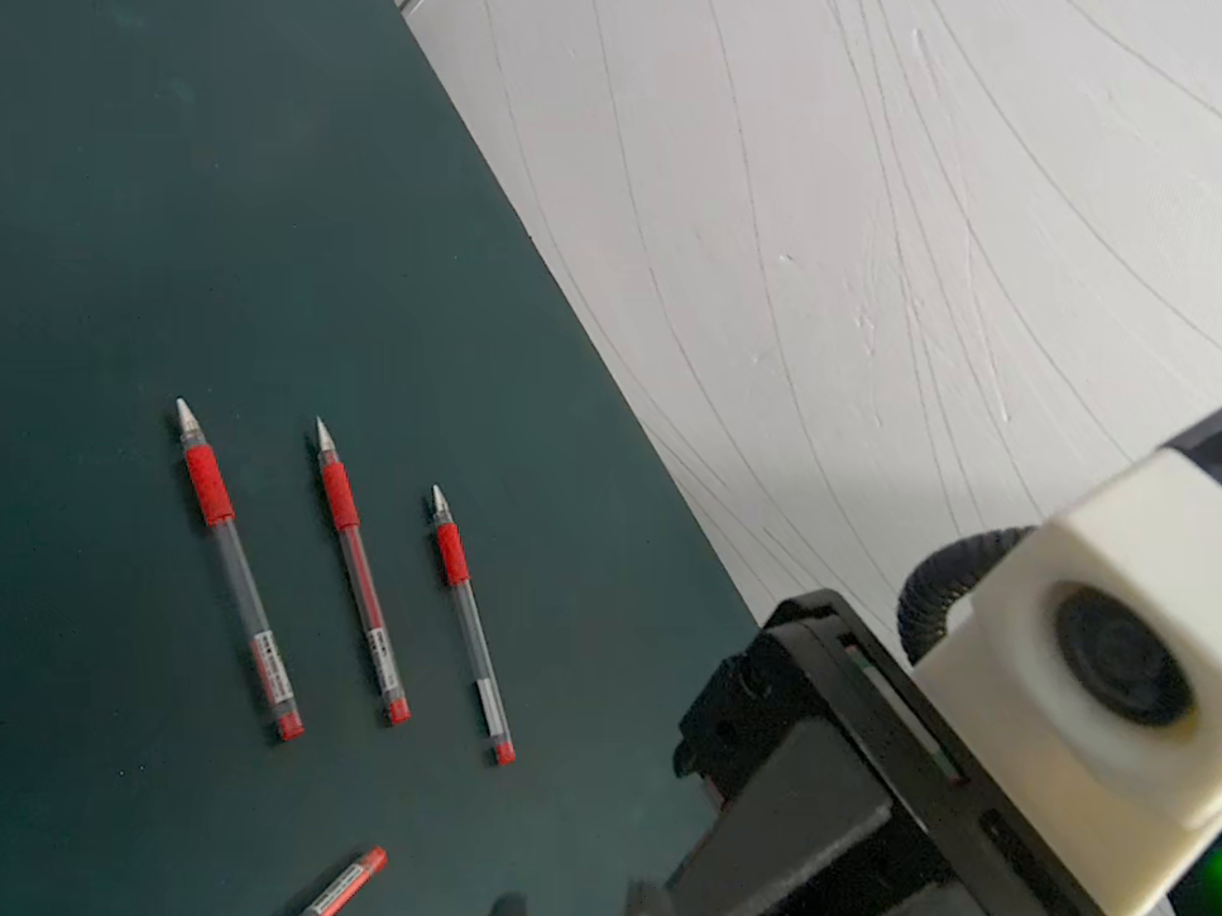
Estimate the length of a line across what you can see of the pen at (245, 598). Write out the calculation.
Actual size ≈ 13.4 cm
Opposite edges: (180, 400), (292, 738)
Apparent size = √((292 - 180)² + (738 - 400)²) = 356 px
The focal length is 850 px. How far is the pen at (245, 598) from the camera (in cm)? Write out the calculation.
Distance from the camera = focal length × actual size / apparent size = 850 × 13.4 / 356 = 32.0 cm
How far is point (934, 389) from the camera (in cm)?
64.5
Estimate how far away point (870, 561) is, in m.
0.688
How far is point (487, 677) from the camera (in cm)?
40.9
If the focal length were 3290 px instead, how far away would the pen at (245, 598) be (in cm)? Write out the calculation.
Distance from the camera = focal length × actual size / apparent size = 3290 × 13.4 / 356 = 123.8 cm
